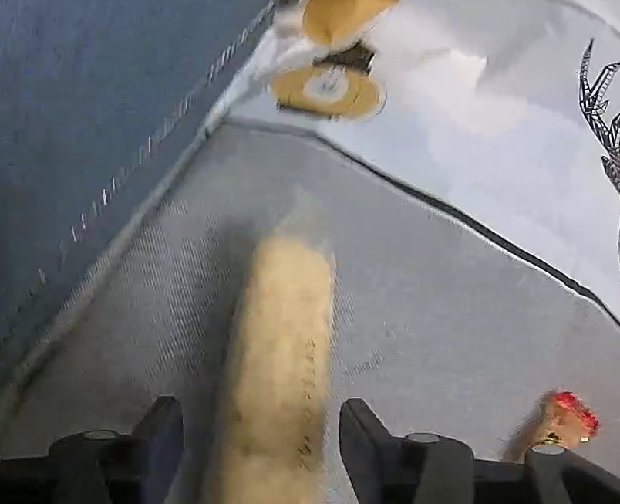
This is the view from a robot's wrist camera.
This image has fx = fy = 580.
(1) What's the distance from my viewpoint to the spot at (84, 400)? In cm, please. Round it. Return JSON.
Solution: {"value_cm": 18}
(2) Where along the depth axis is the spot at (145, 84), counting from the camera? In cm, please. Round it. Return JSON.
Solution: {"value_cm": 17}
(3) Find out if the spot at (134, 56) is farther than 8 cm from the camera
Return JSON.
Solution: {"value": true}
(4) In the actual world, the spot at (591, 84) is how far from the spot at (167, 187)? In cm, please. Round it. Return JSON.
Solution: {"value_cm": 29}
